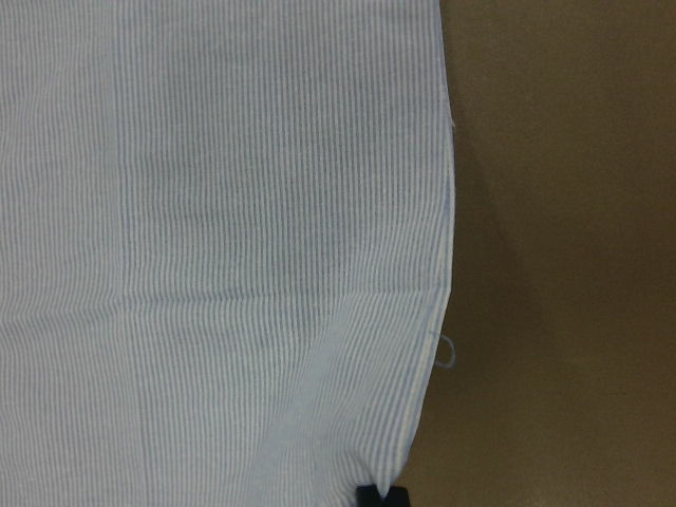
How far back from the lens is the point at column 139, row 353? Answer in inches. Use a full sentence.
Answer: From the lens, the point at column 139, row 353 is about 9.0 inches away.
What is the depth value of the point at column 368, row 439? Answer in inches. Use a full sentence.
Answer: In this image, the depth of the point at column 368, row 439 is roughly 6.1 inches.
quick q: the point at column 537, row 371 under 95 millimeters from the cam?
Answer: nope
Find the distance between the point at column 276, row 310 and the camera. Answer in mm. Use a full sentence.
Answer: The camera is separated from the point at column 276, row 310 by 221 millimeters.
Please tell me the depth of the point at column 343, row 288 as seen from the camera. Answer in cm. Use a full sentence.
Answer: The estimated depth of the point at column 343, row 288 from the camera is 21.8 centimeters.
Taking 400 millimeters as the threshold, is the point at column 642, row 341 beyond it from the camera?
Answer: nope
